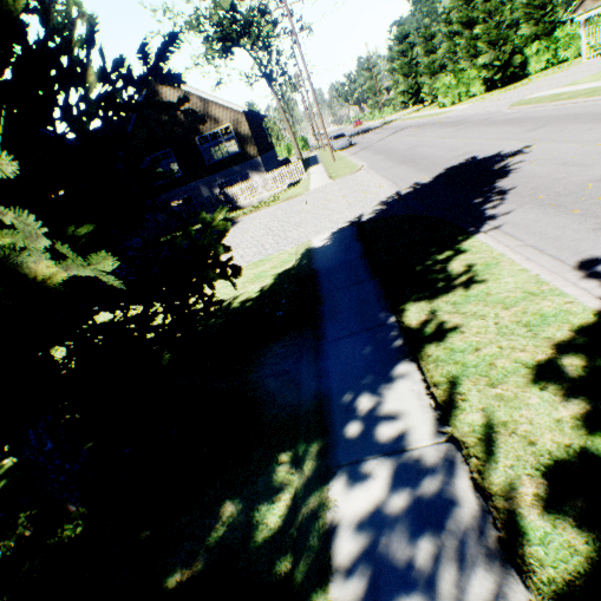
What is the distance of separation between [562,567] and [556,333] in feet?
7.92

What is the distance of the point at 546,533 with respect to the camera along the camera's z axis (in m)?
2.39

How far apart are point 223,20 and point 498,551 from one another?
170ft

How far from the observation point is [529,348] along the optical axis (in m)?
3.88

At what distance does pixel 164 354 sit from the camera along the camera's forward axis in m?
2.78

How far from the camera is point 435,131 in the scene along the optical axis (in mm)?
25002

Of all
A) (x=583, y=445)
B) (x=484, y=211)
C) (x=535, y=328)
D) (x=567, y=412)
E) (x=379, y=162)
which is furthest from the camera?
(x=379, y=162)

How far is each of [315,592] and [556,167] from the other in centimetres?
1045

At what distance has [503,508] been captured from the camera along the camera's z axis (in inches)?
103

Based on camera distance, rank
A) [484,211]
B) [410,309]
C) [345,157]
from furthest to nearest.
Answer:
[345,157] → [484,211] → [410,309]

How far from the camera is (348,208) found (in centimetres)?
1303

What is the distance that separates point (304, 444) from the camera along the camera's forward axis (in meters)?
3.86

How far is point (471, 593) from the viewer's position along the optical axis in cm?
226

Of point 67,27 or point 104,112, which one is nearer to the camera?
point 67,27

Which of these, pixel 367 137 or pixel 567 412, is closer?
pixel 567 412

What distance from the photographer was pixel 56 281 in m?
2.02

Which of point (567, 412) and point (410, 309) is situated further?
point (410, 309)

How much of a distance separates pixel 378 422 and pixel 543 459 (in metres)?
1.40

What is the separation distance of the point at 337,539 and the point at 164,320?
278cm

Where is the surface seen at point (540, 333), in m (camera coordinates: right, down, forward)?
(2.57, 0.35, 4.03)

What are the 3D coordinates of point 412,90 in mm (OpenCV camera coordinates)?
(17131, -32073, 57238)

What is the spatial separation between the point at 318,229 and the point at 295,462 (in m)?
9.17

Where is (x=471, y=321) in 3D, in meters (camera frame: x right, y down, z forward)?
(2.12, 0.26, 4.65)
